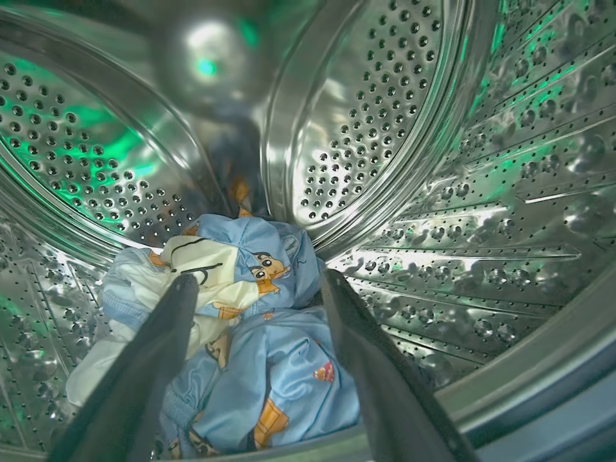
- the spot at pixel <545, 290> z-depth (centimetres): 24.8
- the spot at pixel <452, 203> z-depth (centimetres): 33.9
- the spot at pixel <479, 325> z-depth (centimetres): 27.1
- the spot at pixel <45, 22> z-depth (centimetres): 22.3
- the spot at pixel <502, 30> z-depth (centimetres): 29.7
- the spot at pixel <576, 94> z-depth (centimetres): 24.2
